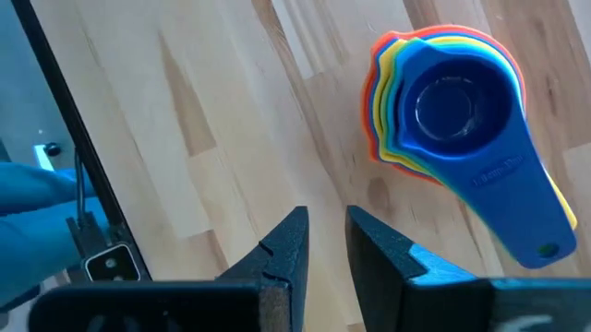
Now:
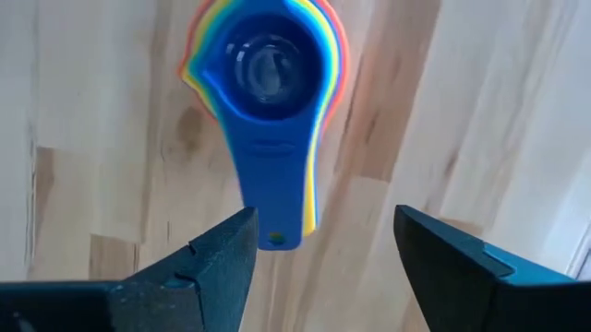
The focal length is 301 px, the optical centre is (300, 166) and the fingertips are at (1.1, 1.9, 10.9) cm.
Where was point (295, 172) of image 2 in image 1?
[534, 179]
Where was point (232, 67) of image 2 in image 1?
[417, 126]
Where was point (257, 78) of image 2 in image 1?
[445, 122]
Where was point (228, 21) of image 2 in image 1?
[402, 91]
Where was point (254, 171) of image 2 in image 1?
[492, 199]
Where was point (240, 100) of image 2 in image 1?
[443, 148]
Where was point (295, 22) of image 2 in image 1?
[458, 58]
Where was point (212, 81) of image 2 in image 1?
[413, 146]
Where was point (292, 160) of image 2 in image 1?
[525, 169]
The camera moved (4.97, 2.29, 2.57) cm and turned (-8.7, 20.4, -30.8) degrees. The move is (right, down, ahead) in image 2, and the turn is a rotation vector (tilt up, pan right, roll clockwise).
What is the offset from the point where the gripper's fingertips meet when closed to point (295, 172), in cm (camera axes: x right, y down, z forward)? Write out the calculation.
Match in image 1: (534, 179)
Lens distortion: small
Without the rotation = (534, 179) rotated by (8.7, -20.4, 30.8) degrees = (376, 208)
Parallax in x = 376 - 295 = 81 px
Pixels from centre = 376 - 300 = 76 px
Depth = (focal length · move right - pixels from centre · move ahead) / parallax = (301 · 4.97 - 76 · 2.57) / 81 = (1495.97 - 195.32) / 81 = 1300.65 / 81 = 16.1 cm
Right of the camera = (x - centre x) · depth / focal length = (295 - 300) · 16.1 / 301 = -0.3 cm
Down from the camera = (y - centre y) · depth / focal length = (172 - 166) · 16.1 / 301 = 0.3 cm
From the fingertips = (right, down, depth) - fingertips = (-0.3, 0.3, 16.1) - (1.1, 1.9, 10.9) = (-1.4, -1.6, 5.2) cm
If I closed now, would that point be between the fingertips? no
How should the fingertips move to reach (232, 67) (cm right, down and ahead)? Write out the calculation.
Match in image 1: (417, 126)
Lens distortion: small
Without the rotation = (417, 126) rotated by (8.7, -20.4, 30.8) degrees = (325, 120)
Parallax in x = 325 - 232 = 93 px
Pixels from centre = 325 - 300 = 25 px
Depth = (focal length · move right - pixels from centre · move ahead) / parallax = (301 · 4.97 - 25 · 2.57) / 93 = (1495.97 - 64.25) / 93 = 1431.72 / 93 = 15.4 cm
Right of the camera = (x - centre x) · depth / focal length = (232 - 300) · 15.4 / 301 = -3.5 cm
Down from the camera = (y - centre y) · depth / focal length = (67 - 166) · 15.4 / 301 = -5.1 cm
From the fingertips = (right, down, depth) - fingertips = (-3.5, -5.1, 15.4) - (1.1, 1.9, 10.9) = (-4.6, -7.0, 4.5) cm
If I closed now, would that point be between the fingertips? no
